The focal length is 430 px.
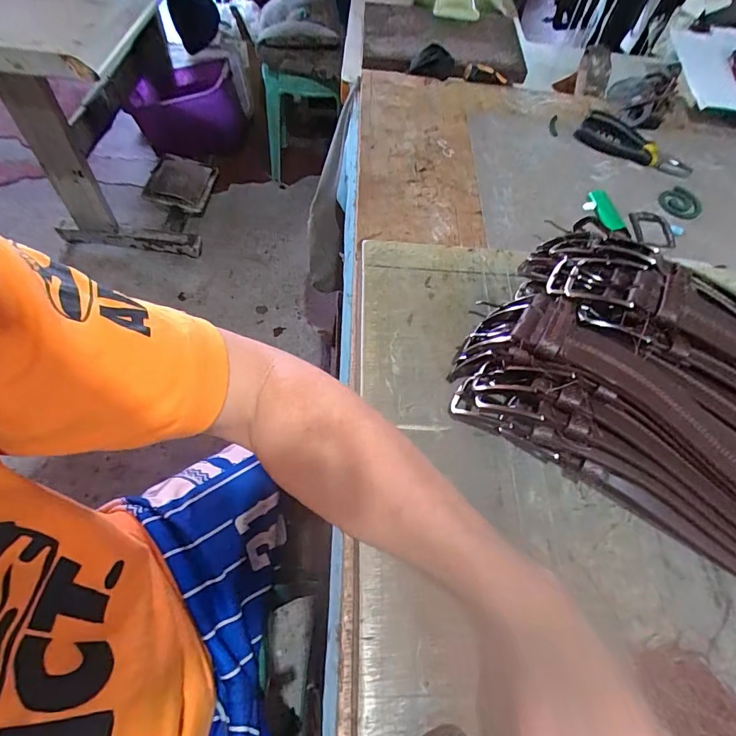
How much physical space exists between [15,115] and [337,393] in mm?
1436

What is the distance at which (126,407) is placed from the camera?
0.769 ft

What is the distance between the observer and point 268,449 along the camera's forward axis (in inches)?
11.24

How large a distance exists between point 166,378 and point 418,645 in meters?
0.231

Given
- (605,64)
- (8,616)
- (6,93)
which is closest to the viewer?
(8,616)

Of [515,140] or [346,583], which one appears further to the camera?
[515,140]

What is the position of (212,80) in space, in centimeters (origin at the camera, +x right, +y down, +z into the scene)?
(-56.0, -103.7, 155.1)

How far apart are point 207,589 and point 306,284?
1.099 m

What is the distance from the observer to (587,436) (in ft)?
1.004

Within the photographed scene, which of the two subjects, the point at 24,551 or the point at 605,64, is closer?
the point at 24,551

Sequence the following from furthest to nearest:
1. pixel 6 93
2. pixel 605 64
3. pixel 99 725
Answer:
1. pixel 6 93
2. pixel 605 64
3. pixel 99 725

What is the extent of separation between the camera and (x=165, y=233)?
1.485 m

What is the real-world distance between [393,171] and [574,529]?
448 mm

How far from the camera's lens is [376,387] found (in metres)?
0.368

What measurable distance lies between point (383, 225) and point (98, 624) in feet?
1.465

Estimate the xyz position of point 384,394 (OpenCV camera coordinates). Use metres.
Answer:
(0.014, 0.023, 0.365)

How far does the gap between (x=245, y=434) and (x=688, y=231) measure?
57.7 centimetres

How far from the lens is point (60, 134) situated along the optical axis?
117.7cm

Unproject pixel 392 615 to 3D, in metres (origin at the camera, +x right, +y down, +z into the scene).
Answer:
(0.016, 0.165, 0.287)

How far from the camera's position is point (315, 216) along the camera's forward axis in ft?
2.768

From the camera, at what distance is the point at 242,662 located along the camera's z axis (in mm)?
450

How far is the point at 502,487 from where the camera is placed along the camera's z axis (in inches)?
13.19

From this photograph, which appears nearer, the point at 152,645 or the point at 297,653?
the point at 152,645
